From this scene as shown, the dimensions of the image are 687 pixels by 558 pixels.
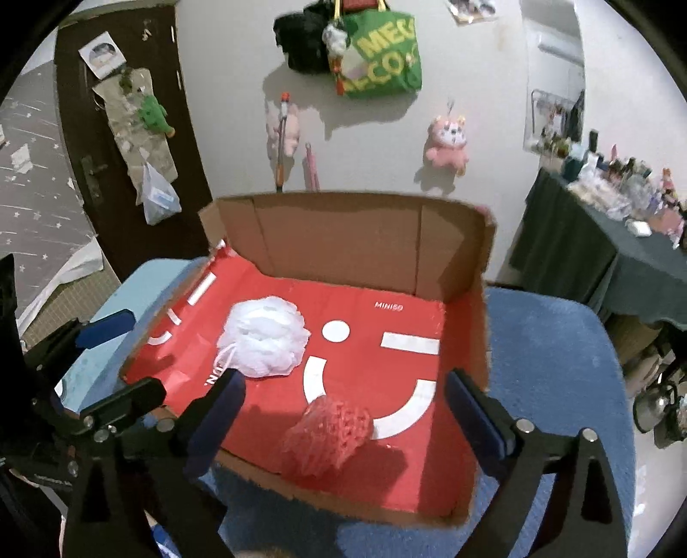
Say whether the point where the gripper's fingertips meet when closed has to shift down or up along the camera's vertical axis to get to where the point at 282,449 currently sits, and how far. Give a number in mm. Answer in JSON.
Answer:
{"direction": "down", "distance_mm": 81}

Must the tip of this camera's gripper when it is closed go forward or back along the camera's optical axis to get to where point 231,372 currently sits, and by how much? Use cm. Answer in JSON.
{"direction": "back", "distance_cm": 3.1}

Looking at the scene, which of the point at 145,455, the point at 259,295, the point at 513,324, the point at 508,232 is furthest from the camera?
the point at 508,232

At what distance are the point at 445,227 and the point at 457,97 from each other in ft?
3.075

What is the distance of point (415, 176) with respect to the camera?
3.478 ft

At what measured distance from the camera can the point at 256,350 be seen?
0.774 ft

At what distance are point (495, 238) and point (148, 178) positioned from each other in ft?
5.659

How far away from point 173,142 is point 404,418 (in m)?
1.634

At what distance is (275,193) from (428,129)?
931 millimetres

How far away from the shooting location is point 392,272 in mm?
321

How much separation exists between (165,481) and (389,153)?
1218 millimetres

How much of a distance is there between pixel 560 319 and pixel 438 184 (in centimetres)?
95.0

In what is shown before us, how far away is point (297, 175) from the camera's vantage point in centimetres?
122.6

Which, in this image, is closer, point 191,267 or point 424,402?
point 424,402

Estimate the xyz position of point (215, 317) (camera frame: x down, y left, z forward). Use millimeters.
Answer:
(27, 173, 325)

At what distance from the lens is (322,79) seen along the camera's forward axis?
2.763 ft

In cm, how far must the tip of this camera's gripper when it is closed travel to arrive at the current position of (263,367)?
13.8

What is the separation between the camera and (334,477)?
18.4 cm

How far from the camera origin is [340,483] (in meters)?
0.180

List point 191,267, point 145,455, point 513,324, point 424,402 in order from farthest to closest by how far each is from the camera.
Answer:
point 191,267 > point 513,324 > point 424,402 > point 145,455

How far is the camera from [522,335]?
273 millimetres

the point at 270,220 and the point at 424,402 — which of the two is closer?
the point at 424,402

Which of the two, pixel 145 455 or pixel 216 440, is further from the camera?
pixel 216 440

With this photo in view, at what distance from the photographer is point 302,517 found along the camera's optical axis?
16.4 cm

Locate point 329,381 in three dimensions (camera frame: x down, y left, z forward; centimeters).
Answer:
(8.6, 1.5, 26.1)

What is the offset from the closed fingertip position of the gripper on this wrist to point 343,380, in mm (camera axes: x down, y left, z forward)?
(48, 2, 133)

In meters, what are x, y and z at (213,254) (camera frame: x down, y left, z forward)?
(-0.063, 0.188, 0.343)
